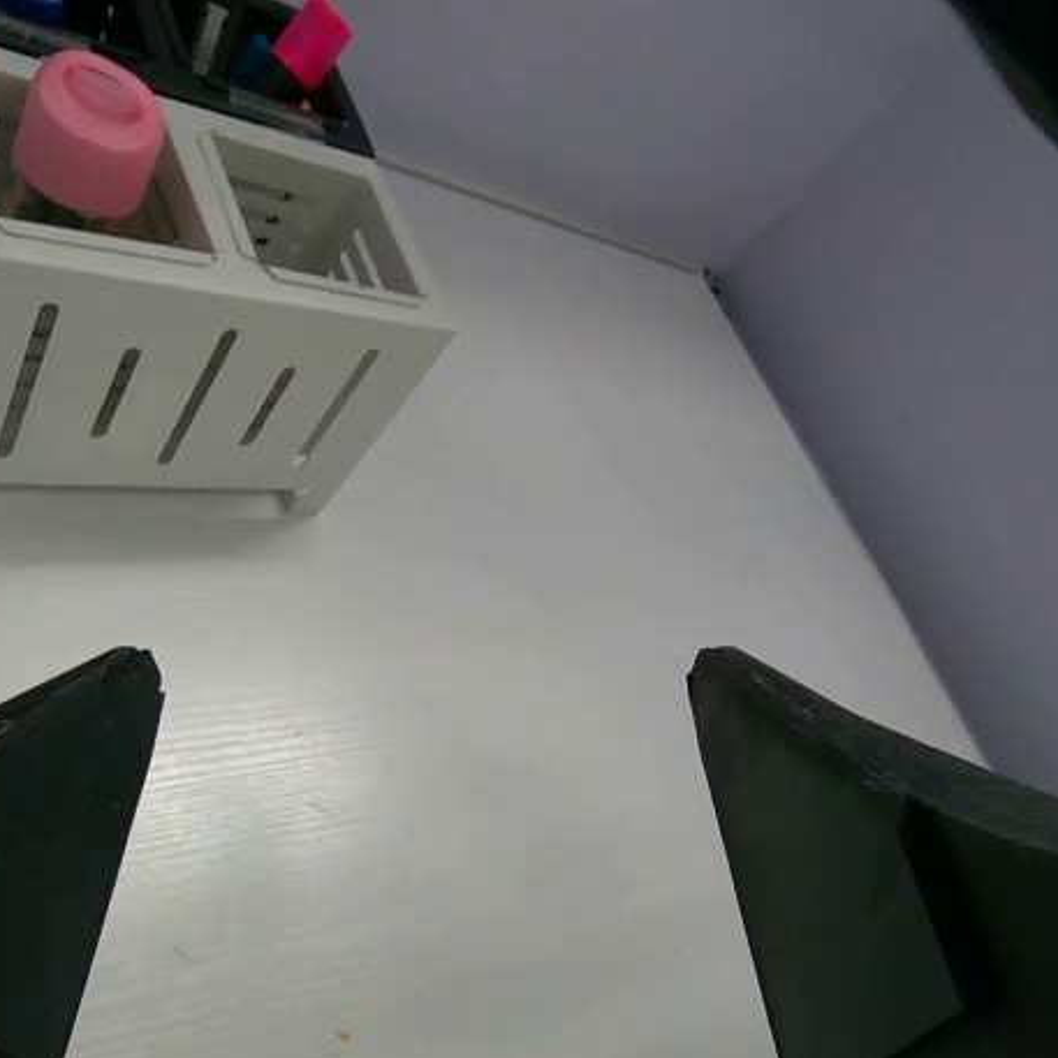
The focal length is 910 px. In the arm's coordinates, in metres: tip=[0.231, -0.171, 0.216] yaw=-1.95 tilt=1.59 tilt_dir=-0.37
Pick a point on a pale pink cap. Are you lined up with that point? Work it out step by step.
Pale pink cap: at (89, 133)
Going straight down, the gripper lands at: (92, 985)
Offset right in the picture ≈ -0.092 m
Offset up in the picture ≈ 0.199 m
Picture right, in the arm's axes = (cos(yaw), sin(yaw)) = (cos(-1.95), sin(-1.95)) = (-0.370, -0.929)
Picture up, in the arm's axes = (-sin(yaw), cos(yaw)) = (0.929, -0.370)
Move = offset right × picture right + offset up × picture up = -0.092 × (-0.370, -0.929) + 0.199 × (0.929, -0.370) = (0.219, 0.012) m
New position = tip + move = (0.231, -0.171) + (0.219, 0.012) = (0.450, -0.159) m
Length of the move = √(0.219² + 0.012²) = 0.219 m
Lined up (within 0.02 m)? 0.219 ≥ 0.02, so no
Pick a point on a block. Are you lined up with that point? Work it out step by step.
Block: at (151, 392)
Going straight down, the gripper lands at: (92, 985)
Offset right in the picture ≈ -0.045 m (measured parallel to the ground, though from here the point appears right of the landing spot)
Offset up in the picture ≈ 0.179 m
Picture right, in the arm's axes = (cos(yaw), sin(yaw)) = (cos(-1.95), sin(-1.95)) = (-0.370, -0.929)
Picture up, in the arm's axes = (-sin(yaw), cos(yaw)) = (0.929, -0.370)
Move = offset right × picture right + offset up × picture up = -0.045 × (-0.370, -0.929) + 0.179 × (0.929, -0.370) = (0.183, -0.024) m
New position = tip + move = (0.231, -0.171) + (0.183, -0.024) = (0.414, -0.195) m
Length of the move = √(0.183² + (-0.024)²) = 0.185 m
Lined up (within 0.02 m)? 0.185 ≥ 0.02, so no
